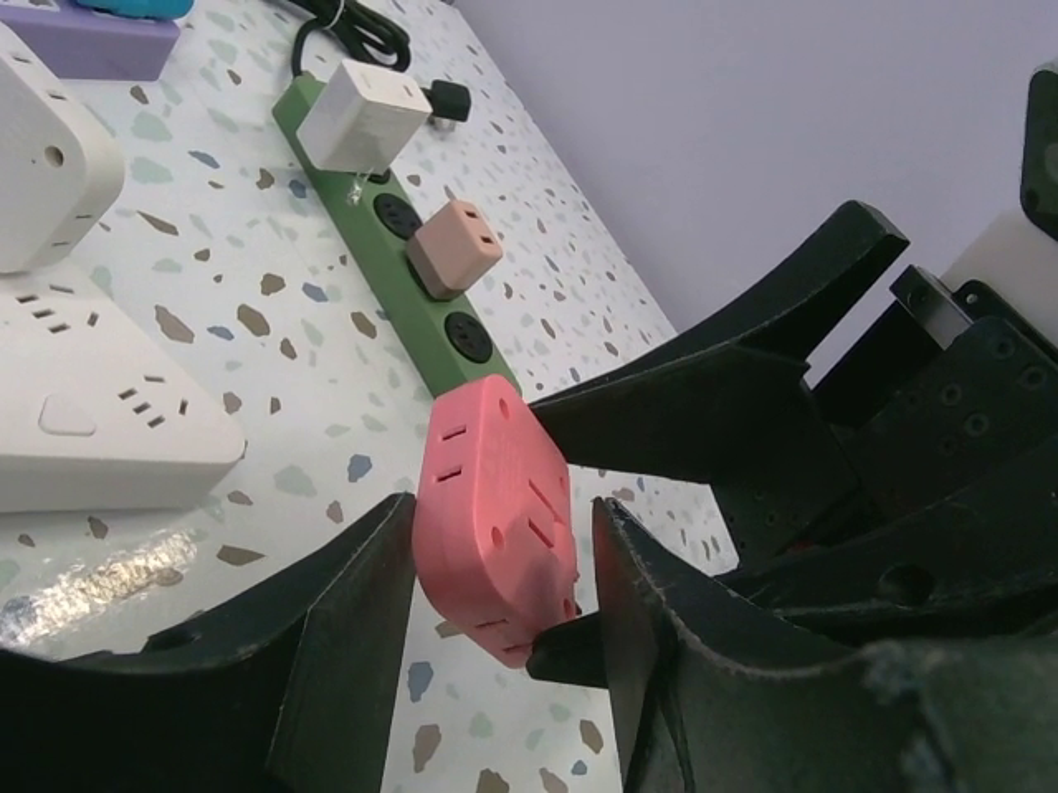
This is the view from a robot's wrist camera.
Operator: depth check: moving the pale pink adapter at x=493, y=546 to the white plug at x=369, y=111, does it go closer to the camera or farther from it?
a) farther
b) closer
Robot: a
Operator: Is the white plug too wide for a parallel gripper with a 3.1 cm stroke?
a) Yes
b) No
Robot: a
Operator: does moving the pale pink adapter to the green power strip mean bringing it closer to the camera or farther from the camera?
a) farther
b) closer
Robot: a
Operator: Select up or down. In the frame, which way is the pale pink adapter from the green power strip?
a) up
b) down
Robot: b
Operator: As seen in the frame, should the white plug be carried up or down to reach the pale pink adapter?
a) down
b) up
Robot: a
